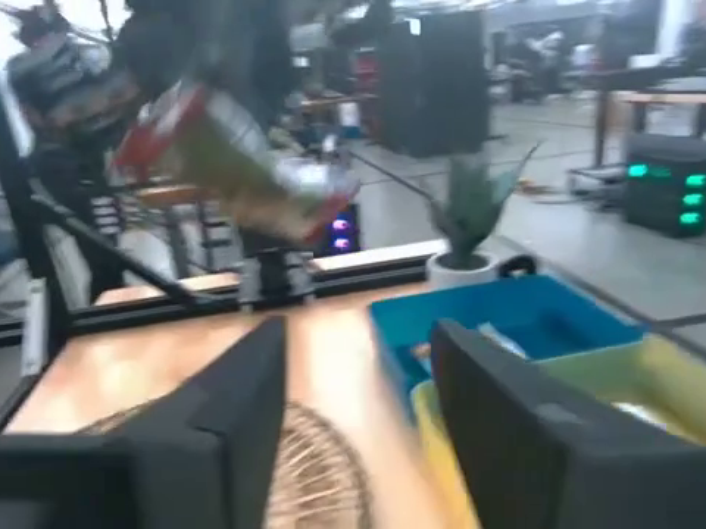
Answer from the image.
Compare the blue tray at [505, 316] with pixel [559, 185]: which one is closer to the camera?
The blue tray at [505, 316]

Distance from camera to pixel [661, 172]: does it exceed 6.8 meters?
Nope

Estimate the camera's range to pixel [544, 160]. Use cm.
500.7 centimeters

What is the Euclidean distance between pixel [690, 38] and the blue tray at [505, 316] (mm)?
4152 millimeters

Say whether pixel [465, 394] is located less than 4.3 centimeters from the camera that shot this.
Nope

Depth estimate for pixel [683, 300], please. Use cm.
252.2 centimeters

